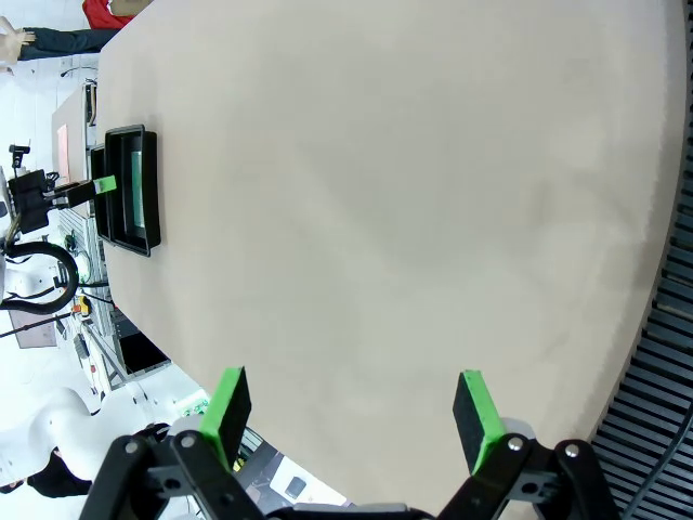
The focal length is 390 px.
Comparing how far pixel x=140, y=182 and pixel x=327, y=164 are from the camera, the farther is pixel x=140, y=182.
Comparing how far pixel x=517, y=26 and pixel x=534, y=456 are from the camera, the farther is pixel x=517, y=26.
Comparing how far pixel x=414, y=225 and pixel x=377, y=360 are from the camera, the farther is pixel x=377, y=360.
Relative to the camera, pixel x=354, y=306 sits at a depth of 0.307m.
Measured point to point, pixel x=327, y=164 and pixel x=414, y=225 are 0.088m apart.
